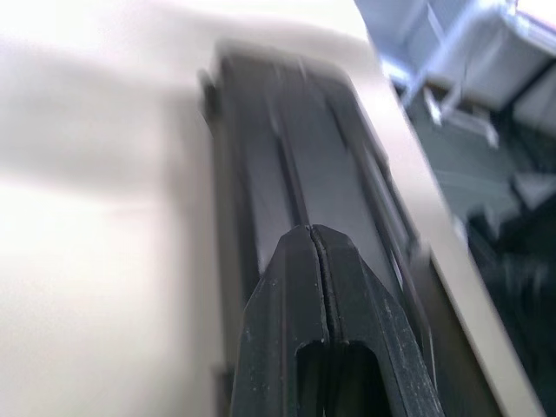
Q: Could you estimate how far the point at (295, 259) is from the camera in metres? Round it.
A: Approximately 0.07 m
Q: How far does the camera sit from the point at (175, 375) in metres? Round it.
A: Approximately 0.10 m
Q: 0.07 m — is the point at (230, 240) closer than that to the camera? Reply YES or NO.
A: NO
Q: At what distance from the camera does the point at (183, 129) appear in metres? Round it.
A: Approximately 0.16 m
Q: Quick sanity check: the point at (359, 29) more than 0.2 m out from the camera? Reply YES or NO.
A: YES
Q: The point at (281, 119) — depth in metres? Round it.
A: Approximately 0.15 m
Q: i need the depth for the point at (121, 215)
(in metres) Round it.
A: Approximately 0.12 m
